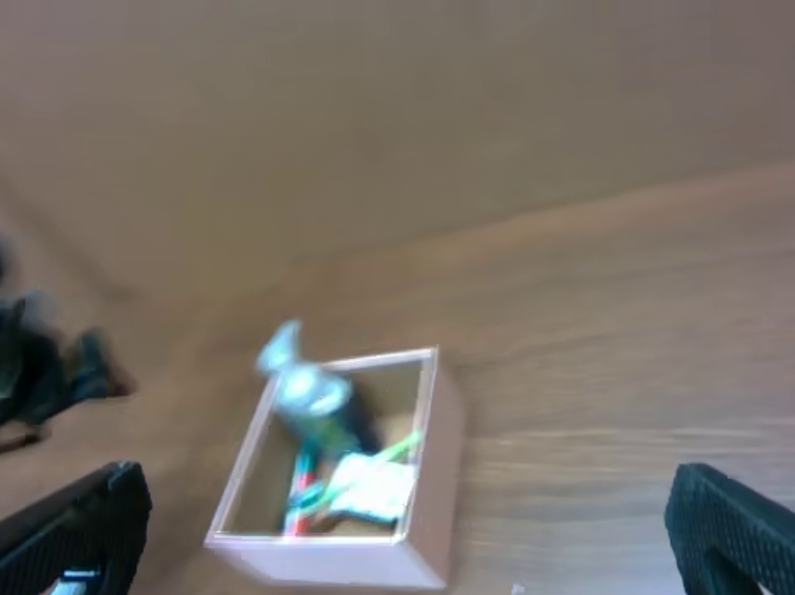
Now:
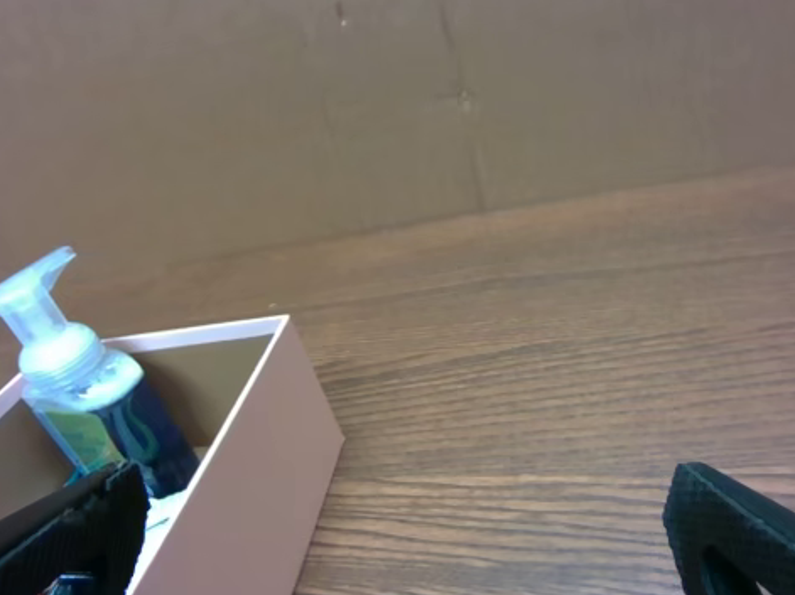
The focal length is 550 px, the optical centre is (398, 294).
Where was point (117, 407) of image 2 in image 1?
[339, 411]
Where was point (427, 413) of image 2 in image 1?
[518, 390]
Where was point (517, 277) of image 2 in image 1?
[570, 275]
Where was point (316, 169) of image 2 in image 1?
[403, 187]
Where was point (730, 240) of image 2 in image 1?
[729, 239]
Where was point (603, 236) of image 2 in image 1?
[635, 235]
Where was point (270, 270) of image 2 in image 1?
[377, 269]
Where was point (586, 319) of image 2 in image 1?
[621, 313]
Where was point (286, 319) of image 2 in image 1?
[434, 350]
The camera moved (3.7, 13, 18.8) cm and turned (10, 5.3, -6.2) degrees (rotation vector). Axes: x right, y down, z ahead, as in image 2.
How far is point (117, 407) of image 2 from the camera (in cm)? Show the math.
In image 1: (339, 411)
Lens distortion: small
Without the rotation = (339, 411) rotated by (-10, -5.3, 6.2) degrees = (263, 508)
Disparity in x = 263 - 117 = 146 px
Pixels from centre = 263 - 398 = -135 px
Depth = (focal length · move right - pixels from centre · move ahead) / disparity = (550 · 3.7 - (-135) · 18.8) / 146 = (2035 - (-2538)) / 146 = 4573 / 146 = 31.3 cm
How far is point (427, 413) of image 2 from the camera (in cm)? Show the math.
In image 1: (518, 390)
Lens distortion: small
Without the rotation = (518, 390) rotated by (-10, -5.3, 6.2) degrees = (453, 501)
Disparity in y = 501 - 413 = 88 px
Pixels from centre = 501 - 294 = 207 px
Depth = (focal length · move down - pixels from centre · move ahead) / disparity = (550 · 13 - 207 · 18.8) / 88 = (7150 - 3891.6) / 88 = 3258.4 / 88 = 37.0 cm
